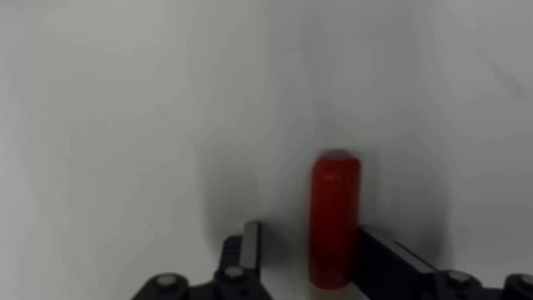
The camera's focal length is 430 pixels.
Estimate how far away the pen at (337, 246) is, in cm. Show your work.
Physical span ~ 1.6 cm
Edges: (308, 245), (354, 248)
Span in the image = sqrt((354 - 308)**2 + (248 - 245)**2) = 46 px
Distance from the camera = focal length * physical span / span in the image = 430 * 1.6 / 46 = 15.0 cm
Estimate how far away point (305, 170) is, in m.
0.157
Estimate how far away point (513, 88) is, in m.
0.142
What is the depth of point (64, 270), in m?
0.181
